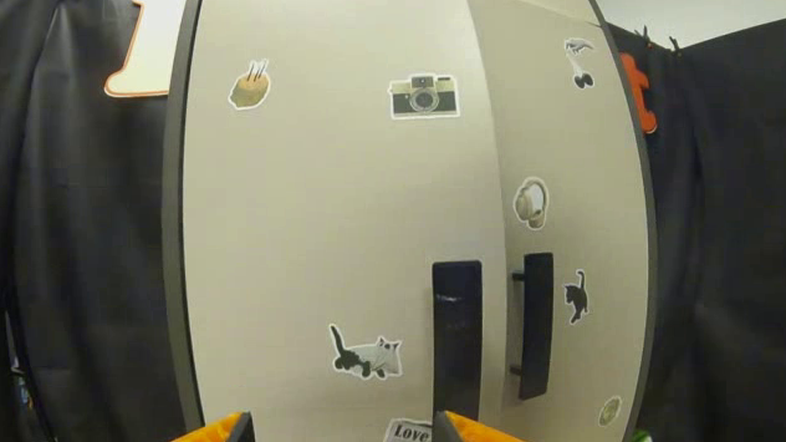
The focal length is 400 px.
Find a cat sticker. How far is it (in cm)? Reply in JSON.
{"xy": [371, 360], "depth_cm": 25.5}
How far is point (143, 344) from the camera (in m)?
0.60
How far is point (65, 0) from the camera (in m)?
0.53
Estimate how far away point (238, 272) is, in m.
0.27
